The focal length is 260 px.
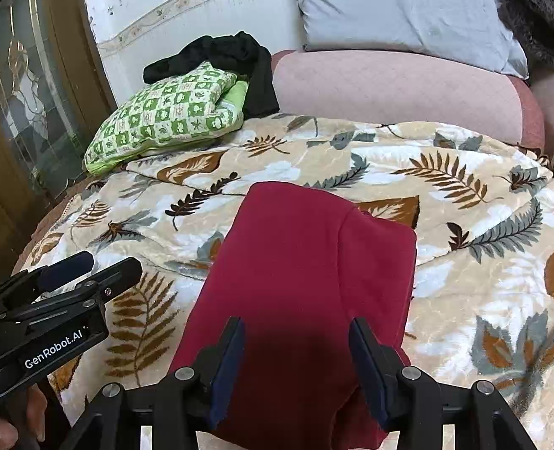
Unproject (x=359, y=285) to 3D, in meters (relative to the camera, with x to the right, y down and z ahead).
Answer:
(0.066, 0.048, 0.197)

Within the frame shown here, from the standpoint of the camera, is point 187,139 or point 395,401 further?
point 187,139

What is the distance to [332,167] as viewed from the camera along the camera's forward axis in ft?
1.438

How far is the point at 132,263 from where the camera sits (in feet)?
0.504

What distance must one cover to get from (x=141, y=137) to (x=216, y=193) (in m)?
0.329

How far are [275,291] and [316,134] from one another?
18.11 inches

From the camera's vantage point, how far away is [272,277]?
0.219m

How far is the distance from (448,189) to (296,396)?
380 mm

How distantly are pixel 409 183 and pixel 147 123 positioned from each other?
1.960ft

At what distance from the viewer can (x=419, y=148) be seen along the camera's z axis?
1.326 feet

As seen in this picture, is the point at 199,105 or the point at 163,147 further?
the point at 163,147

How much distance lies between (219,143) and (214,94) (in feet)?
0.423

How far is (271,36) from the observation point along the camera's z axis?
27.87 inches

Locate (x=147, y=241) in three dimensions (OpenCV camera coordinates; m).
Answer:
(-0.206, 0.021, 0.378)

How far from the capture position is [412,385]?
0.195ft

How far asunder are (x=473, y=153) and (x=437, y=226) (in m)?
0.225

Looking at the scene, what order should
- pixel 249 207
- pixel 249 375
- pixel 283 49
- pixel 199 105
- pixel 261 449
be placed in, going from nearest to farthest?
pixel 261 449, pixel 249 375, pixel 249 207, pixel 199 105, pixel 283 49

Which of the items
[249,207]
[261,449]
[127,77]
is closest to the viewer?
[261,449]

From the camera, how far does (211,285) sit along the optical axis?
0.226 metres

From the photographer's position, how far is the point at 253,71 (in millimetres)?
624

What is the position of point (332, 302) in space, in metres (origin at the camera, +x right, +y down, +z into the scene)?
(0.043, 0.059, 0.192)

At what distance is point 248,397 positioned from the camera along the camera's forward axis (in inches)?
5.73

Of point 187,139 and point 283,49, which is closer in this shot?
point 187,139
